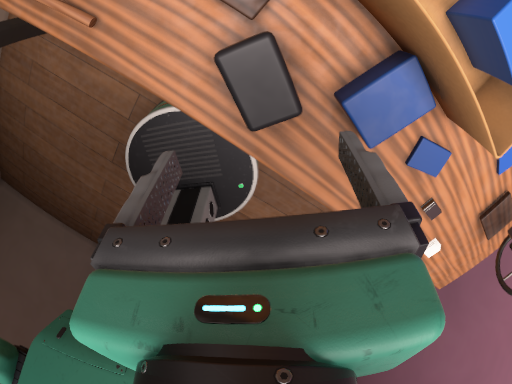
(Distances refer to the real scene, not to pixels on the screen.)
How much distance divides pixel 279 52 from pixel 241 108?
87mm

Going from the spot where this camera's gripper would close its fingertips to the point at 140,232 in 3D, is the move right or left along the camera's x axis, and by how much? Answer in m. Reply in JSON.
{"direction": "left", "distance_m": 0.042}

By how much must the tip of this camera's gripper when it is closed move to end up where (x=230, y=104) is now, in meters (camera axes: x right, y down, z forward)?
(-0.038, -0.103, 0.187)

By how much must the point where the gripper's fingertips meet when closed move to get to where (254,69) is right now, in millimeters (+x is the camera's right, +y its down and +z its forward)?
(-2, -120, 108)

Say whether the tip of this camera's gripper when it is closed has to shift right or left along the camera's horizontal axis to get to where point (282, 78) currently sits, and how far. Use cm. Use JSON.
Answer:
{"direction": "right", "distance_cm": 3.2}

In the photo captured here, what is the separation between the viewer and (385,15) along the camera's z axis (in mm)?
214

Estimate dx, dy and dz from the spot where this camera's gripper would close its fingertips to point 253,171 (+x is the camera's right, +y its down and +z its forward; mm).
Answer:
(-10, -54, 806)

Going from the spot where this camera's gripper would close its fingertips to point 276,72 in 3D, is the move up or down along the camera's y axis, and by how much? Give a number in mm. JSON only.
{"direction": "up", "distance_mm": 117}

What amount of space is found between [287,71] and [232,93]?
7.4 cm

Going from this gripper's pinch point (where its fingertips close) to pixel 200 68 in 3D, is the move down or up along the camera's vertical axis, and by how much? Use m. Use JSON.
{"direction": "up", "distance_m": 0.149}

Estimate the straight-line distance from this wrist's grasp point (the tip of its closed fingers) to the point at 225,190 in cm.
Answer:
87.9

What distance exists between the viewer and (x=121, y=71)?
0.310 meters

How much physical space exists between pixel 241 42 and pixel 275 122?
0.371 ft

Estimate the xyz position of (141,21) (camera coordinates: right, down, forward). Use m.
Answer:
(-0.162, -0.241, 0.264)

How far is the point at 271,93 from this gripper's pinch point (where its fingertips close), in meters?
0.159

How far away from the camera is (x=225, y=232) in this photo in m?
0.077

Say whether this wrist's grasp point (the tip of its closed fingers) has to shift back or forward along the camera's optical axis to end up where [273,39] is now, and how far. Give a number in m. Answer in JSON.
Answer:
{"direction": "forward", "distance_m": 0.086}

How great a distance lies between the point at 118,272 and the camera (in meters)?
0.069

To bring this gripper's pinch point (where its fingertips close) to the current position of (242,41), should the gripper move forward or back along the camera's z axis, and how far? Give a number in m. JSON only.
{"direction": "forward", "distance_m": 0.091}

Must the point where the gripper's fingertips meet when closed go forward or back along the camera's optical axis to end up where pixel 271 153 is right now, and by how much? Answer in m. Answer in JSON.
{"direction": "forward", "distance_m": 0.238}
